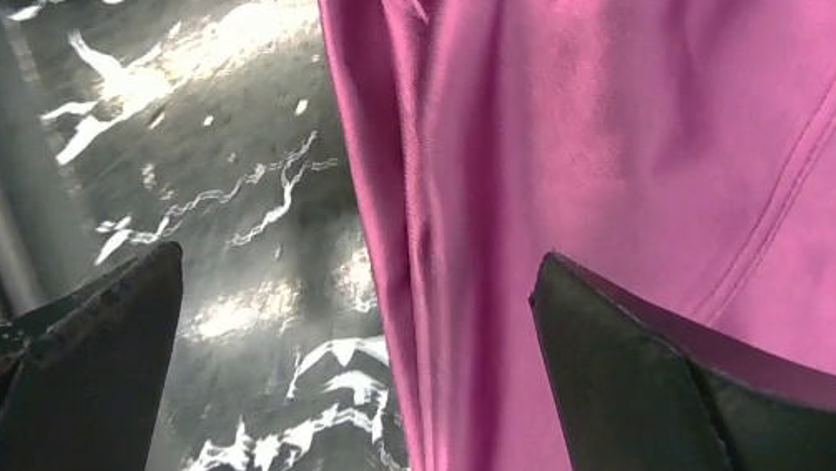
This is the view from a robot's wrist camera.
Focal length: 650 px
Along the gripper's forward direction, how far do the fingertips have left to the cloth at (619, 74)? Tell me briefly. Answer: The gripper's remaining advance to be level with the cloth at (619, 74) is 5.0 cm.
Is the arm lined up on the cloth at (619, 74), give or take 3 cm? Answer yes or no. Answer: No
